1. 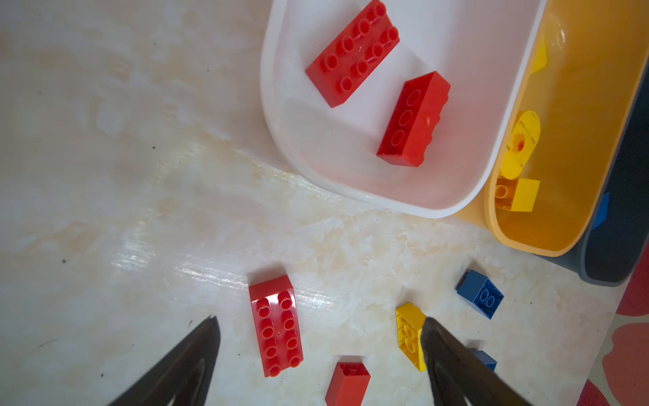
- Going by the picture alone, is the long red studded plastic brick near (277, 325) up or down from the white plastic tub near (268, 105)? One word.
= down
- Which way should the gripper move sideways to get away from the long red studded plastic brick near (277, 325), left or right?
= right
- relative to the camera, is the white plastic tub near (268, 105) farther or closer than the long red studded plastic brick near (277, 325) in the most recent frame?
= closer
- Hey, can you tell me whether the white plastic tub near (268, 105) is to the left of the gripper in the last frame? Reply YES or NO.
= YES
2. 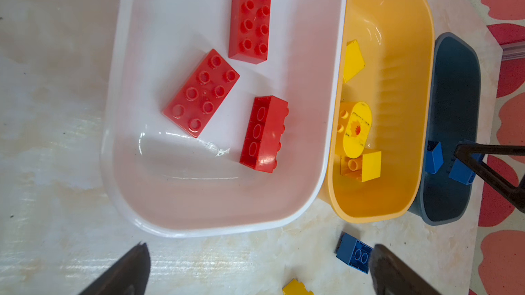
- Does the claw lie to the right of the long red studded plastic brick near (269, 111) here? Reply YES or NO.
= NO
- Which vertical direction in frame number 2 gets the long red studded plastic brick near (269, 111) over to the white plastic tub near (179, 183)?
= down
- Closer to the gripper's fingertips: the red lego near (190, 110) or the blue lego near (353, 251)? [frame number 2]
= red lego
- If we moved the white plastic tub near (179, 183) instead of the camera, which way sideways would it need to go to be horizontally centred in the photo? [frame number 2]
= right
